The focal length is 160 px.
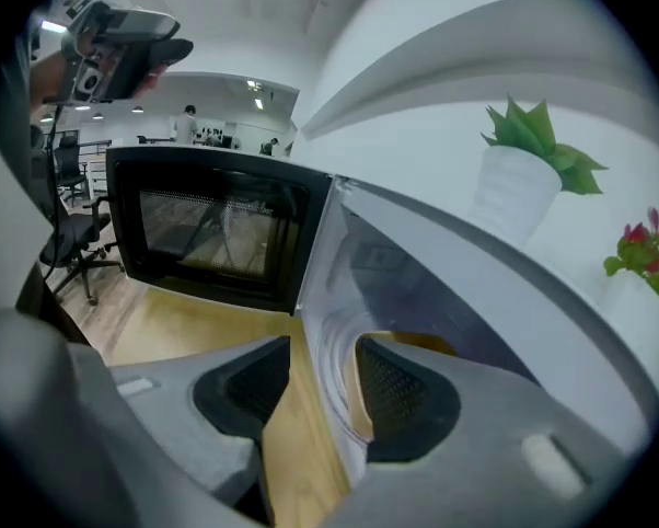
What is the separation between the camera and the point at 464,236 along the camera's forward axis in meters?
0.068

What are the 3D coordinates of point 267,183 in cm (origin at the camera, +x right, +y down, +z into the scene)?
(-7.4, -9.7, 18.0)

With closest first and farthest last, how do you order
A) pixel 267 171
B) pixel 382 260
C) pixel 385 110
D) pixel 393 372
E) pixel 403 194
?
pixel 393 372 → pixel 403 194 → pixel 267 171 → pixel 382 260 → pixel 385 110

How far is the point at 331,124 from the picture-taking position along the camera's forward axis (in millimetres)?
1213

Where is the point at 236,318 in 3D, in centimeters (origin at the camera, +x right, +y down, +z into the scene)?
(-16.2, 9.6, 26.2)

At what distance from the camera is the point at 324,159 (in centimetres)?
128.3

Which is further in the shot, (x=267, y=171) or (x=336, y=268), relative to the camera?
(x=336, y=268)

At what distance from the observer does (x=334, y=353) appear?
9.11 inches

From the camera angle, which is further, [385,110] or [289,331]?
[385,110]

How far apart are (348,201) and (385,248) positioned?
0.179m

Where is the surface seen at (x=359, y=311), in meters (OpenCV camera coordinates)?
(0.058, 0.092, 0.311)

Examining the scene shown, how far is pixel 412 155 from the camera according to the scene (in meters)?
0.450

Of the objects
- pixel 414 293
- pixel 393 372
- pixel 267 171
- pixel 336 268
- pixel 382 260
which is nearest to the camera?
pixel 393 372

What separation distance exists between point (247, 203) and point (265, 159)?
63 mm

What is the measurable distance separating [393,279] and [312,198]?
27.9 cm

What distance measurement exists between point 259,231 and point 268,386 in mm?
205

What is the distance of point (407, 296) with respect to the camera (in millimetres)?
405

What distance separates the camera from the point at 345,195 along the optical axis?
18.1cm

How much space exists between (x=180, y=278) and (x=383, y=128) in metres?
0.867

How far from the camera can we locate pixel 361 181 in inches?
5.82

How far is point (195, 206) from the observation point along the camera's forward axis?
0.619 ft

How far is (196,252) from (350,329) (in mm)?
291

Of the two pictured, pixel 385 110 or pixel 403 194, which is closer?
pixel 403 194
